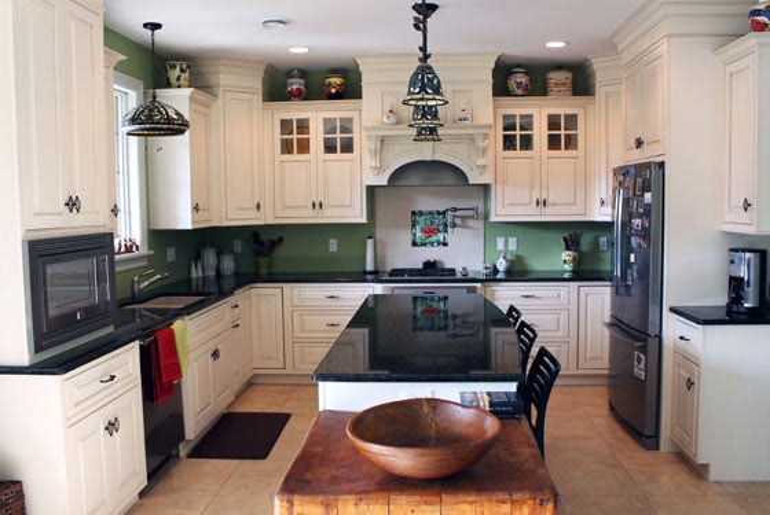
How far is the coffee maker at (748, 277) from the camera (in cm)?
366.8
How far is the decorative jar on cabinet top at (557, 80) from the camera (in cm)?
565.2
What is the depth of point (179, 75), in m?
5.00
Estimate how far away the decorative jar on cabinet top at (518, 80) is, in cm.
567.6
